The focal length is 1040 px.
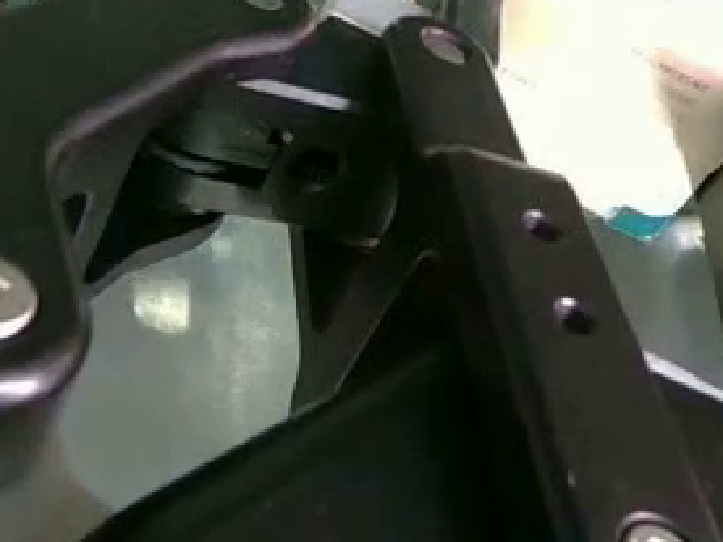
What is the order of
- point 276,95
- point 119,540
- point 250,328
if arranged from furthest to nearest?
point 250,328
point 276,95
point 119,540

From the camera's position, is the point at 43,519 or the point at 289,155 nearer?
the point at 43,519

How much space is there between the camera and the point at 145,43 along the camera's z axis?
0.093 m

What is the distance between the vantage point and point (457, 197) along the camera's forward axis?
8.7cm

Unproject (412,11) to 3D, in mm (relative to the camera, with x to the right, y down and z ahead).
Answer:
(6, -31, 122)

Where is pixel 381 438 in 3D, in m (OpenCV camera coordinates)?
(0.002, 0.011, 0.073)

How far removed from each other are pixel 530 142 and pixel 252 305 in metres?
0.113

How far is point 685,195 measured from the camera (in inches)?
6.13

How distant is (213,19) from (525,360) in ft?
0.153

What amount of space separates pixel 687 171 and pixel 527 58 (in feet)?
0.105

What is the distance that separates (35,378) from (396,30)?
6.1 cm

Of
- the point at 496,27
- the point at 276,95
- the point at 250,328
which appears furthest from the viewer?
the point at 250,328

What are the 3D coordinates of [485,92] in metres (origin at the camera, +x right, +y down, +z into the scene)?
(0.013, -0.018, 0.106)

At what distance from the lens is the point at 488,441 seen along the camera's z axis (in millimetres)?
74

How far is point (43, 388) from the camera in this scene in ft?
0.219

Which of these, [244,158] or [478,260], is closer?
[478,260]

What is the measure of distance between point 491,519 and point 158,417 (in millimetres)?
166

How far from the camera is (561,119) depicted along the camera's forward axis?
5.85 inches

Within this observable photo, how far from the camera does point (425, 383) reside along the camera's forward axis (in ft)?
0.257

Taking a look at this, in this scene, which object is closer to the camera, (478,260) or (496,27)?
(478,260)

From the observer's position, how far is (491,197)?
0.286 ft

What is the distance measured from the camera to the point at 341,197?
11.1cm
